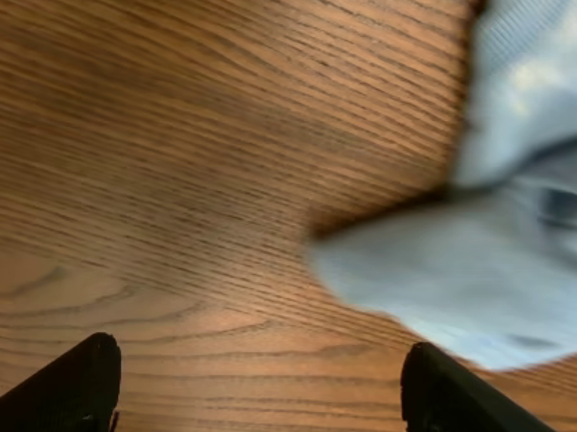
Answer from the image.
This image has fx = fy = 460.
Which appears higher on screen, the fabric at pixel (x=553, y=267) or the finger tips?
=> the fabric at pixel (x=553, y=267)
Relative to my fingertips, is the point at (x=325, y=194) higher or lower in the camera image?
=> higher
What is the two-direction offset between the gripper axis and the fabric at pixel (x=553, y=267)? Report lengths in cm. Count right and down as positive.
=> [13.0, 4.7]
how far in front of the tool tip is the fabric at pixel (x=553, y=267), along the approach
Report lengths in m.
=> 0.101
